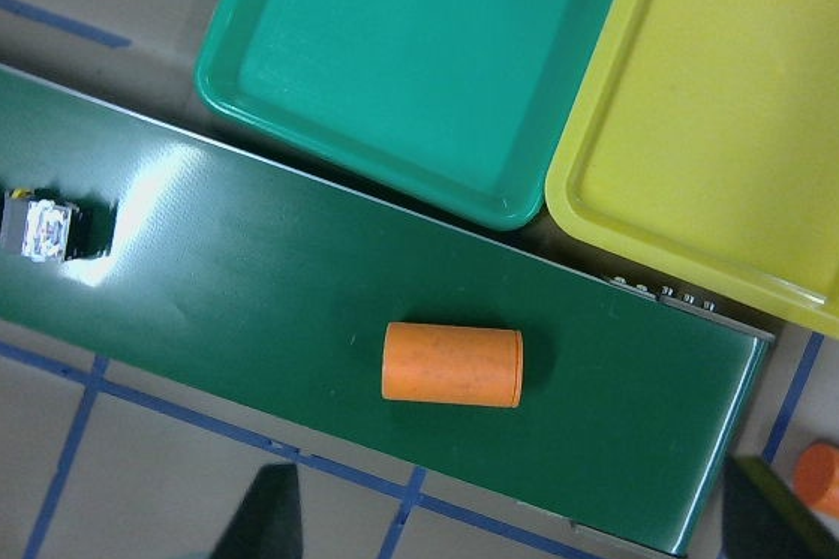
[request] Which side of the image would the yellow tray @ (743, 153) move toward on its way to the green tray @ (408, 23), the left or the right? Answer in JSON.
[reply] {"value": "left"}
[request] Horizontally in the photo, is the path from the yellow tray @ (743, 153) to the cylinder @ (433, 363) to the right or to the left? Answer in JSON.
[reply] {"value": "left"}
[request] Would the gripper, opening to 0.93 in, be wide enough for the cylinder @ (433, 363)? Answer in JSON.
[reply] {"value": false}
